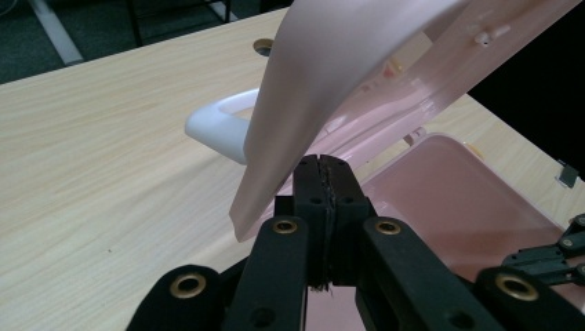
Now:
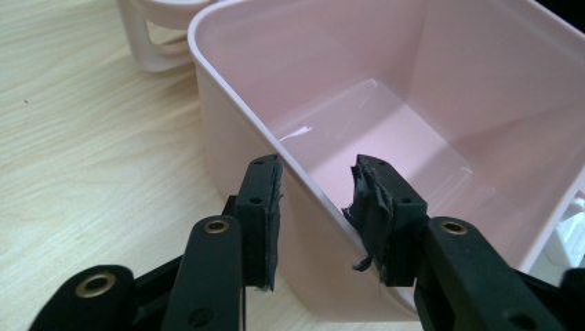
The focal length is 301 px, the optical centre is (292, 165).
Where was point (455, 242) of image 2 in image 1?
on the gripper
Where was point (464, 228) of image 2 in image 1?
on the gripper
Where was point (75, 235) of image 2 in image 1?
out of view
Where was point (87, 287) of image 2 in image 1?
on the gripper
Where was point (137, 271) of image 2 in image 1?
out of view
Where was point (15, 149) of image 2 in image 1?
[104, 299]
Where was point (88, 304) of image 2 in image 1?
on the gripper
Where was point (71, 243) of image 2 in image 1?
out of view
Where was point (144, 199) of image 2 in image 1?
out of view
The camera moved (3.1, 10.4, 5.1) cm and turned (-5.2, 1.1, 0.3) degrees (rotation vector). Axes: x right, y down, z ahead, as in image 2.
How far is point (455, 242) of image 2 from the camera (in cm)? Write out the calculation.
Same point in image 1: it moves with the camera, so can't triangulate
Estimated depth ≈ 6.4 cm
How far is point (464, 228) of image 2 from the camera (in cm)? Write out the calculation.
Same point in image 1: it moves with the camera, so can't triangulate
Estimated depth ≈ 6.9 cm
